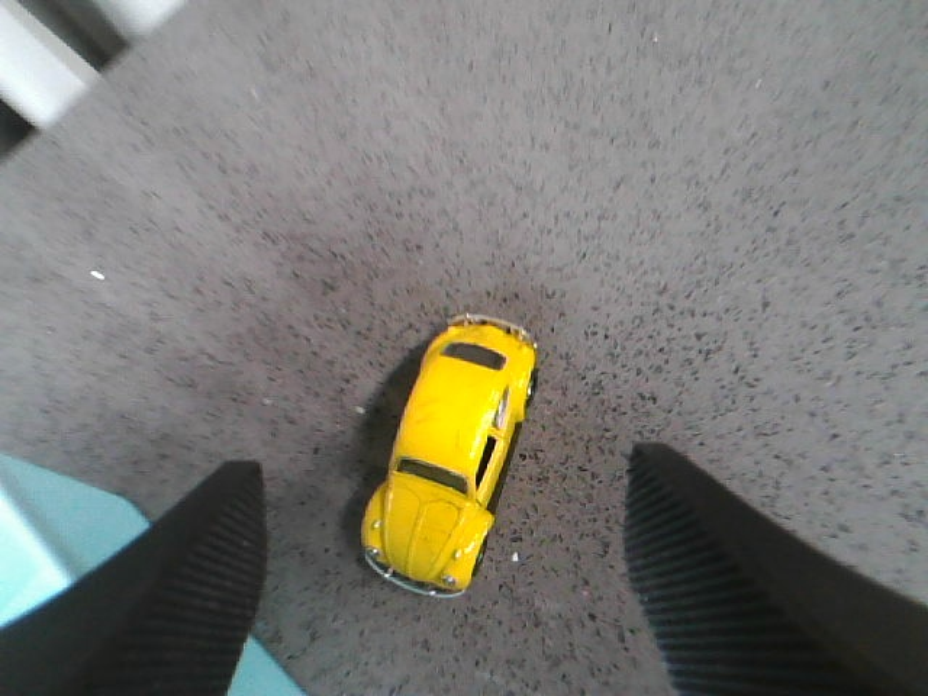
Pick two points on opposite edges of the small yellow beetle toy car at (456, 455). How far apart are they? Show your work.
Physical size ≈ 4.5 cm
Opposite edges: (395, 435), (501, 471)
Size in the image = √((501 - 395)² + (471 - 435)²) = 112 px
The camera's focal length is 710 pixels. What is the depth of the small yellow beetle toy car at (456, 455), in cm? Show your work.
Distance = focal length × physical size / size in the image = 710 × 4.5 / 112 = 28.5 cm
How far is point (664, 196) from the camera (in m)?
0.34
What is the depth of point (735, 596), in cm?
8.0
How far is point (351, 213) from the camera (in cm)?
37.7
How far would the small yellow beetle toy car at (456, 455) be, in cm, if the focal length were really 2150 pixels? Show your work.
Distance = focal length × physical size / size in the image = 2150 × 4.5 / 112 = 86.4 cm
